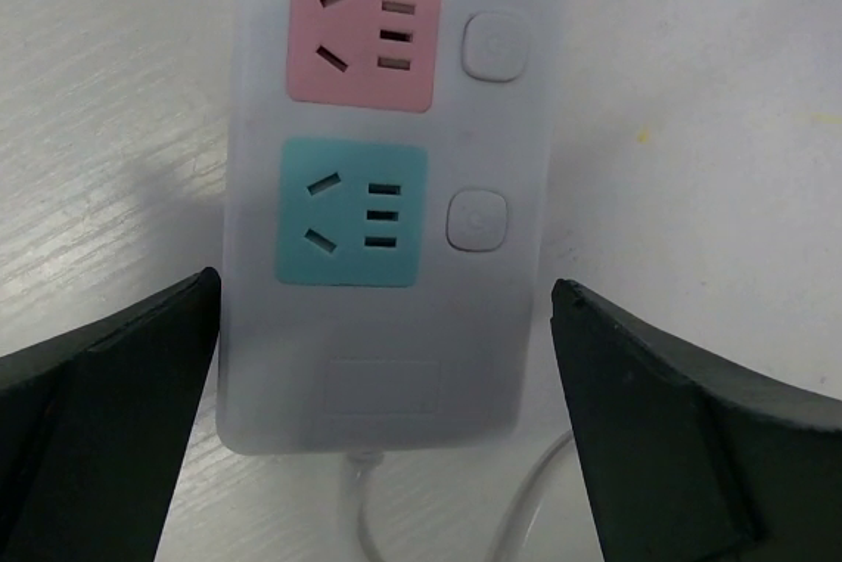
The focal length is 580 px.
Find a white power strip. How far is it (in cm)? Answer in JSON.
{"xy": [398, 64], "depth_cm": 12.8}
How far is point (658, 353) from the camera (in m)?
0.094
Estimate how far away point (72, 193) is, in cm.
14.9
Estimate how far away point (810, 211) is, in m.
0.199
